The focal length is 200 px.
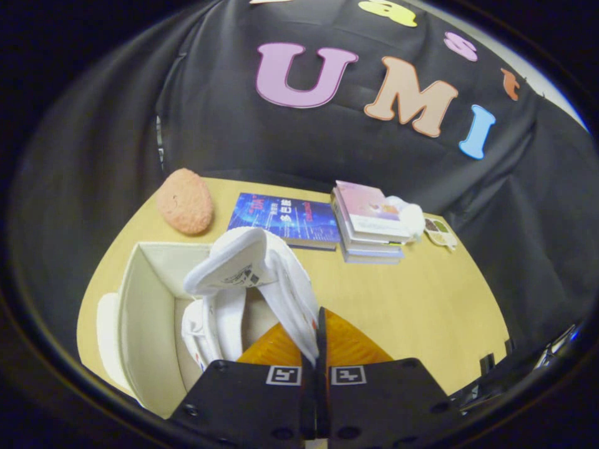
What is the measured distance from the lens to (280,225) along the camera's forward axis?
18.45 inches

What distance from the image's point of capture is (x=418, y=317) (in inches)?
14.44

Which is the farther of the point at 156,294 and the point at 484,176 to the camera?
the point at 484,176

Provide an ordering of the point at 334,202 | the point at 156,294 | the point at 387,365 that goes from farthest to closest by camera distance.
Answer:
the point at 334,202 → the point at 156,294 → the point at 387,365

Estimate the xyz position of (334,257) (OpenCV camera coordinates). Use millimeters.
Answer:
(82, 90, 480)

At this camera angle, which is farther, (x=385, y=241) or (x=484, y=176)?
(x=484, y=176)

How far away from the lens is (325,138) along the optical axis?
0.646 meters

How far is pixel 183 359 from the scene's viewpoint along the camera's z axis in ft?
0.730

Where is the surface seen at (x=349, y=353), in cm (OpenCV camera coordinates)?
(2.3, 7.1, 7.8)

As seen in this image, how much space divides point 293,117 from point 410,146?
448 millimetres

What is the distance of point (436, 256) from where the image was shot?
55.9cm

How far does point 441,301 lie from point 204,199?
691 millimetres

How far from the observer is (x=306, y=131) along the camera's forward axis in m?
0.632

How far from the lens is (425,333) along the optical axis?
1.083 feet

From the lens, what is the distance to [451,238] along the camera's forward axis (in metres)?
0.642

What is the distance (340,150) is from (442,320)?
690 mm

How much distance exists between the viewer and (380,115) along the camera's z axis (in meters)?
0.573

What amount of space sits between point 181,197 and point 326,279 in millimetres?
418

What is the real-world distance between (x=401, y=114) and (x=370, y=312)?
72.5 centimetres

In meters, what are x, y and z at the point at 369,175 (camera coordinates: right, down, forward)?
(0.269, -0.222, 0.744)

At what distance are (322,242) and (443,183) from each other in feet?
2.306

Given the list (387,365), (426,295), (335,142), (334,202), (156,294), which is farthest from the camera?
(335,142)

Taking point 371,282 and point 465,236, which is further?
point 465,236
